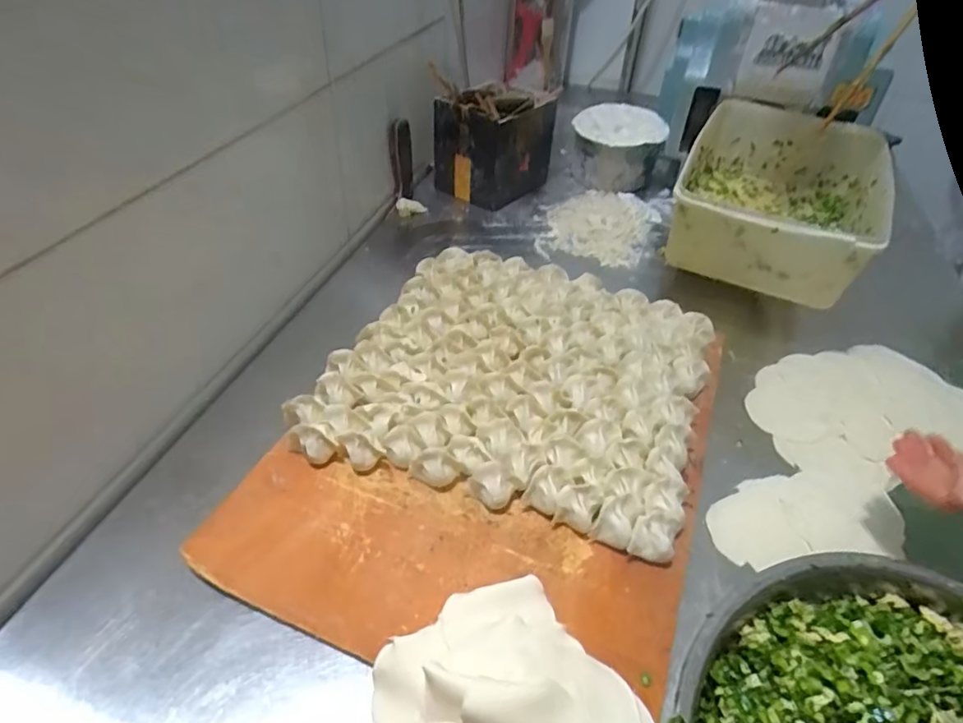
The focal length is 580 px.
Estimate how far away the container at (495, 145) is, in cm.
86.9
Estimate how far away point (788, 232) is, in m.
0.66
